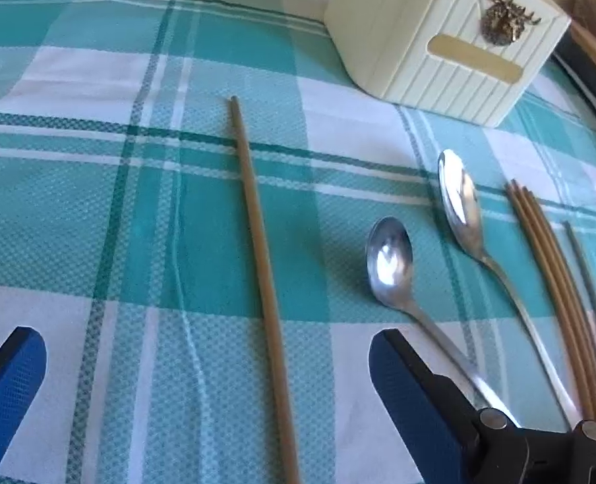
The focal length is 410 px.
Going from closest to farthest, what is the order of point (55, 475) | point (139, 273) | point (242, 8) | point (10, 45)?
point (55, 475)
point (139, 273)
point (10, 45)
point (242, 8)

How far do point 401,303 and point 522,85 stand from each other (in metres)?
0.22

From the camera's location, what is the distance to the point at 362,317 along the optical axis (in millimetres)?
181

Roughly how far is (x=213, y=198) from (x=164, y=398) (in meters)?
0.09

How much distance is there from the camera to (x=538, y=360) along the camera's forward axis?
206 mm

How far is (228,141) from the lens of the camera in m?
0.21

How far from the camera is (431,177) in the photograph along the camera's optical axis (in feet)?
0.82

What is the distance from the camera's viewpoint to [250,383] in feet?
0.49

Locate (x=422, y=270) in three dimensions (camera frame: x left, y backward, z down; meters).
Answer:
(-0.066, -0.208, 0.015)

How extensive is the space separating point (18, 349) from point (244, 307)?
0.310ft

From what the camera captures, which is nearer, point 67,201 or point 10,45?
point 67,201

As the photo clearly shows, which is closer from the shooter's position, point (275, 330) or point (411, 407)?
point (411, 407)

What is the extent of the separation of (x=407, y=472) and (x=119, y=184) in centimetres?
18.3

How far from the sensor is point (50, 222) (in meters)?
0.15

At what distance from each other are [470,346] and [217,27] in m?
0.27

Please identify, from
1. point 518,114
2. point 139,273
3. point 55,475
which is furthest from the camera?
point 518,114

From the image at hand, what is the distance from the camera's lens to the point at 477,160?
284mm

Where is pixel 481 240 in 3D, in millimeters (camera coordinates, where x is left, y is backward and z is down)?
(-112, -229, 0)

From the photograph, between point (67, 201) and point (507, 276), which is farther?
point (507, 276)

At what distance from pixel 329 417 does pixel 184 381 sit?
0.194ft

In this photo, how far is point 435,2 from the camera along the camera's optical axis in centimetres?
21.1

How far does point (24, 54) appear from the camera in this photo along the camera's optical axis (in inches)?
7.71

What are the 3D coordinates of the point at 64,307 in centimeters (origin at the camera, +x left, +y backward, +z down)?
(8.8, -13.6, 2.7)
